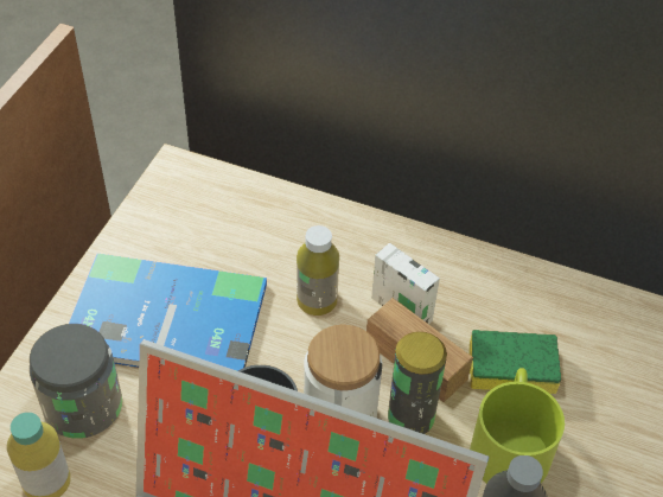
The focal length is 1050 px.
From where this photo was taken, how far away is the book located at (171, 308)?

125.7 cm

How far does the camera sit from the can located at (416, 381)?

107.9 cm

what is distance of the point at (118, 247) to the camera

133.6 cm

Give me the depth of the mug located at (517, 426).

117.6 cm

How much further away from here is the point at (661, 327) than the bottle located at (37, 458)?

23.2 cm

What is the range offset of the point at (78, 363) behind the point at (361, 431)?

14.8 cm

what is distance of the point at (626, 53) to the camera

117.4 cm

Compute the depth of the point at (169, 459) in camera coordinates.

105.5 cm

